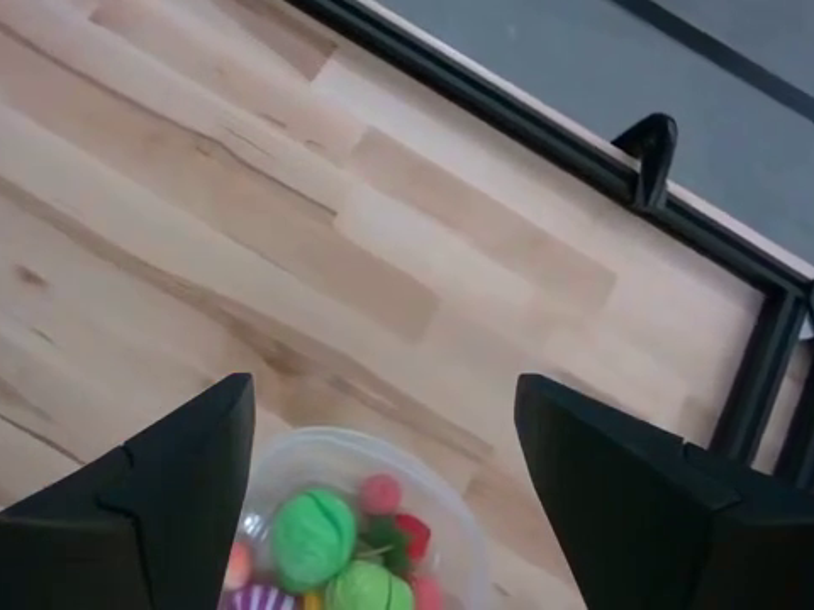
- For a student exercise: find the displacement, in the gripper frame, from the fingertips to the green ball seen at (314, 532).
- About 3.1 centimetres to the left, 18.0 centimetres down and 15.7 centimetres forward.
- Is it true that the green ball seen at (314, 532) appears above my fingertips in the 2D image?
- No.
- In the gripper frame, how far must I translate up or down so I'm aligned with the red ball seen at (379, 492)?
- Estimate: 17.2 centimetres down.
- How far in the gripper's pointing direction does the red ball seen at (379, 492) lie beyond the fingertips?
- Roughly 18.4 centimetres ahead of the tips.
